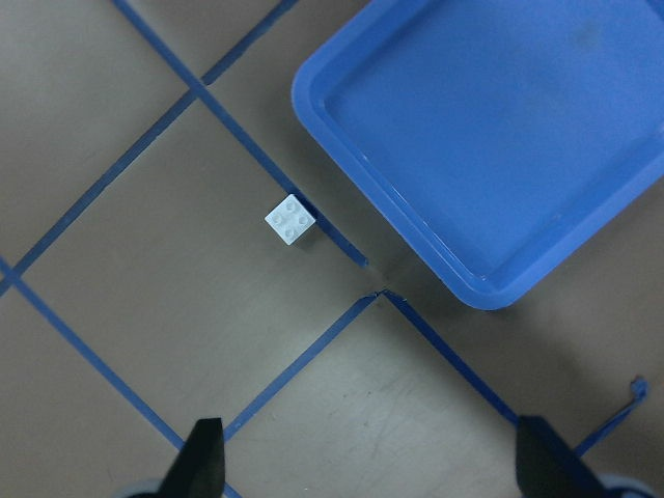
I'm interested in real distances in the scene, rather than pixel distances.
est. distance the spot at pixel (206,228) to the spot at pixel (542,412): 14 inches
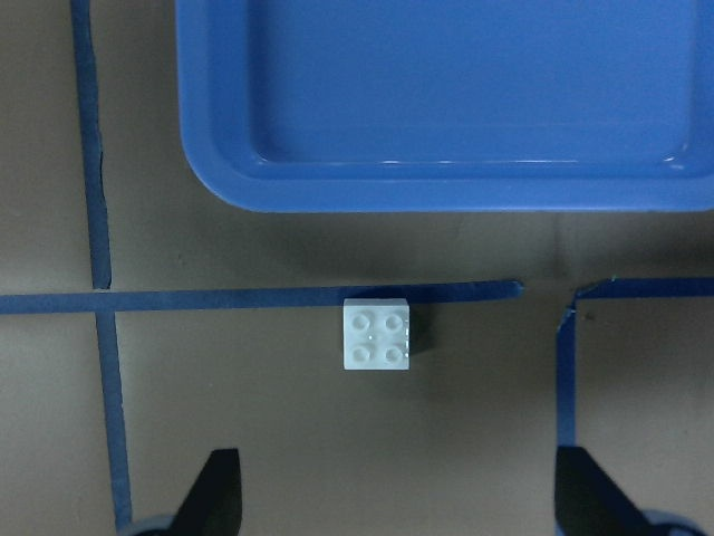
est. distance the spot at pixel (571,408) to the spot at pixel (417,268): 4 inches
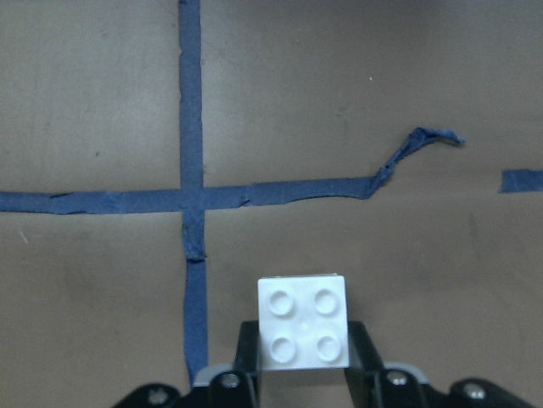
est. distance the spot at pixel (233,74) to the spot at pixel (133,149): 2 inches
